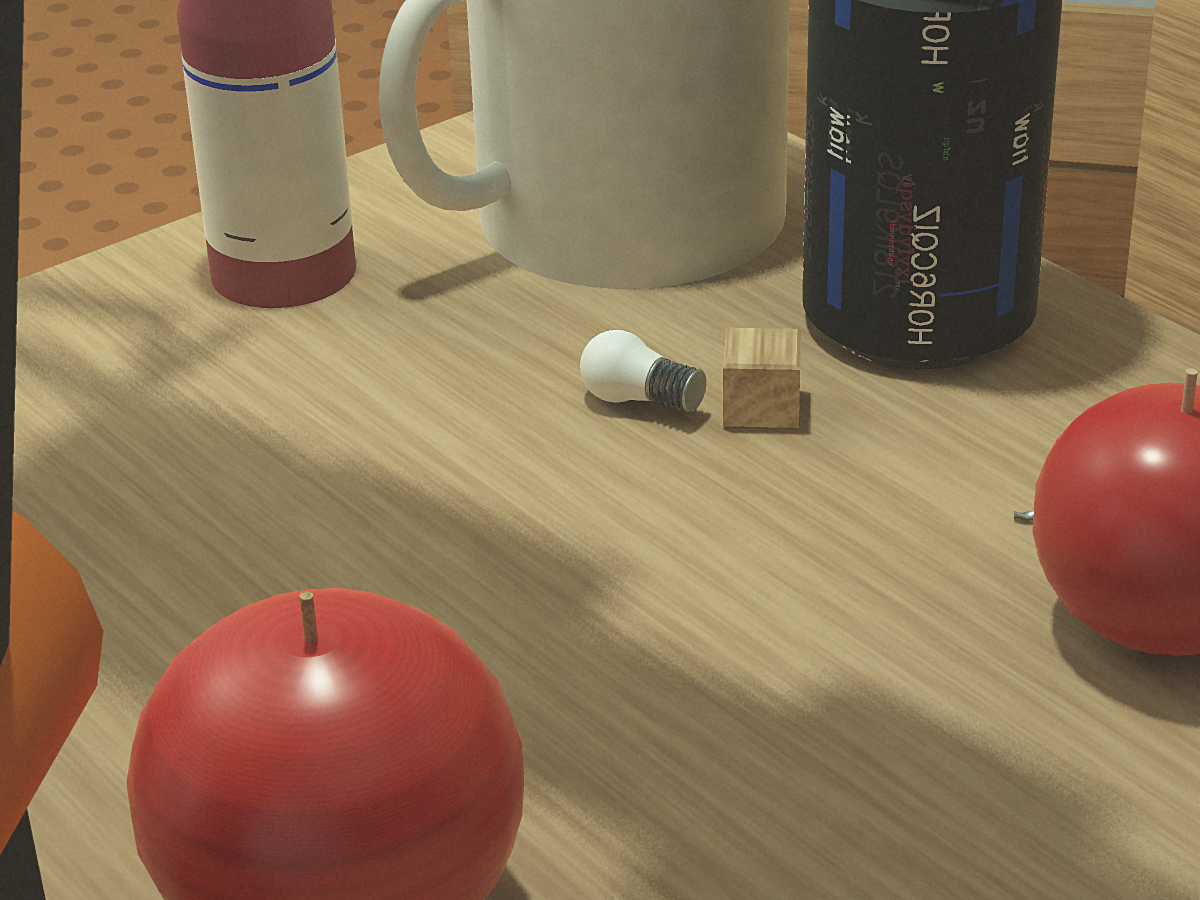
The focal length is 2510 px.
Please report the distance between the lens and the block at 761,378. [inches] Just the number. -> 25.3
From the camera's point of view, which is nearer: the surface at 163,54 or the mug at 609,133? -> mug at 609,133
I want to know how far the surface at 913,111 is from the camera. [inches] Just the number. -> 24.7
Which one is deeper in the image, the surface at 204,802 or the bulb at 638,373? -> bulb at 638,373
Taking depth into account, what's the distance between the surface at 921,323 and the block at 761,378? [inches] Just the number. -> 1.9
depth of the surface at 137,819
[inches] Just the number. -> 18.6
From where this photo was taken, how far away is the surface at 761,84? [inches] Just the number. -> 27.5
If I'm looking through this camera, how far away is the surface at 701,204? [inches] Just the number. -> 27.7
